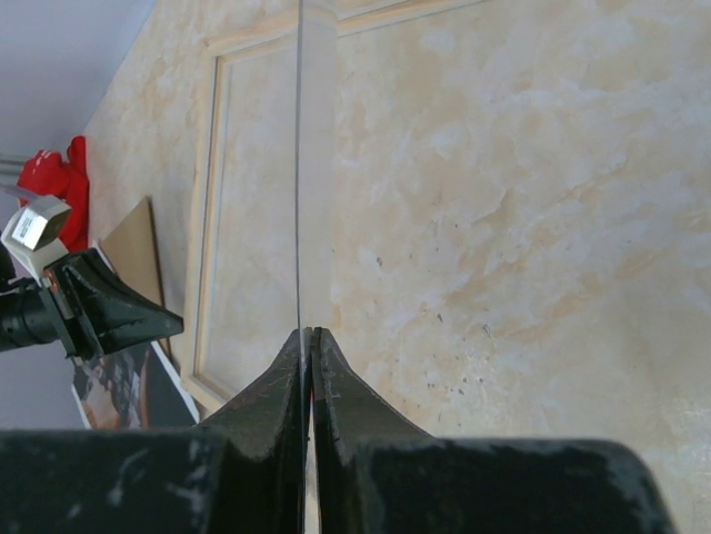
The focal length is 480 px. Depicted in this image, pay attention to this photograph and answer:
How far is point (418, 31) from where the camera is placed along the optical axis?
28.8cm

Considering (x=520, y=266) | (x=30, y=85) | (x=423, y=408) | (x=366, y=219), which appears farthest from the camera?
(x=30, y=85)

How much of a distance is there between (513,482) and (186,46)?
0.566 m

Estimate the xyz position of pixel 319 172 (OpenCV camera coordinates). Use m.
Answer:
(-0.027, -0.068, 0.349)

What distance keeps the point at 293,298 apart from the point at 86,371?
0.573 meters

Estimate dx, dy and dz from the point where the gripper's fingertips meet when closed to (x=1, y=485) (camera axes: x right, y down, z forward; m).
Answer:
(-0.009, -0.007, -0.119)

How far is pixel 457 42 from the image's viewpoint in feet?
0.885

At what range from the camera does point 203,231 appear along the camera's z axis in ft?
1.556

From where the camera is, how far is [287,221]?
0.381 meters

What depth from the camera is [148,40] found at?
22.72 inches

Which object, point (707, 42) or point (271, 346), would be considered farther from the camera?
point (271, 346)

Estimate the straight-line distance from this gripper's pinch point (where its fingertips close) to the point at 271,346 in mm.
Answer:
258

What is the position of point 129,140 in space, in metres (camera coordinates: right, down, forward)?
(-0.304, -0.169, 0.624)

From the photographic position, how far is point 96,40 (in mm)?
632

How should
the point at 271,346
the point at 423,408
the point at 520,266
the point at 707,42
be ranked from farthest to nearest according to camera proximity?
the point at 271,346 → the point at 423,408 → the point at 520,266 → the point at 707,42

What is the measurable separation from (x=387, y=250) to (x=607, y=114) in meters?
0.139

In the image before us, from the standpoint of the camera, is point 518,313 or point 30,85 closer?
point 518,313

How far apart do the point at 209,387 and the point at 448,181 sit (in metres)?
0.317

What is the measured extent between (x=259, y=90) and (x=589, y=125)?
276 millimetres

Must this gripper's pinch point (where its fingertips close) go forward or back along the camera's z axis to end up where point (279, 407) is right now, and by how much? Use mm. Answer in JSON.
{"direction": "back", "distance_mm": 64}

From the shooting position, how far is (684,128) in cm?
19.7

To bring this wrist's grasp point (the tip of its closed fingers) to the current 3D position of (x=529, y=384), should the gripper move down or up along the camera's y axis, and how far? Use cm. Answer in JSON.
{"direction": "down", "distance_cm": 3.6}

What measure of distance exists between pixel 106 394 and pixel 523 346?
654 mm

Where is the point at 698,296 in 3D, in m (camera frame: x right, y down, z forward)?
(0.133, 0.012, 0.194)

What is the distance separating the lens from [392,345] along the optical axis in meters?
0.303

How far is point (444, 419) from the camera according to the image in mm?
276
